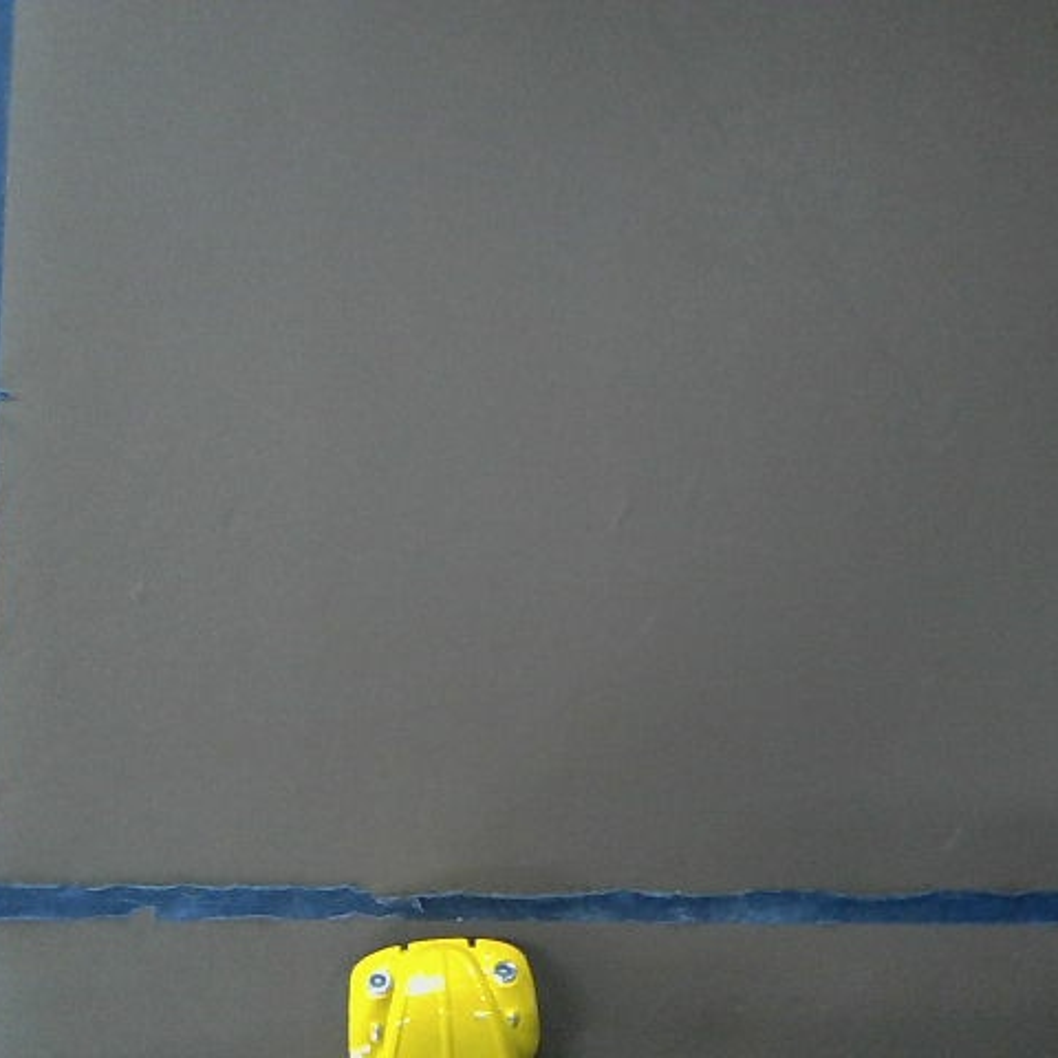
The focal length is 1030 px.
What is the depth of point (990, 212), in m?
0.28
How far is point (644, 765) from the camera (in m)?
0.28
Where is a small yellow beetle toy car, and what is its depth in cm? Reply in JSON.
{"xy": [452, 997], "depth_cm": 24.9}
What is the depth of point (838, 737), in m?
0.28
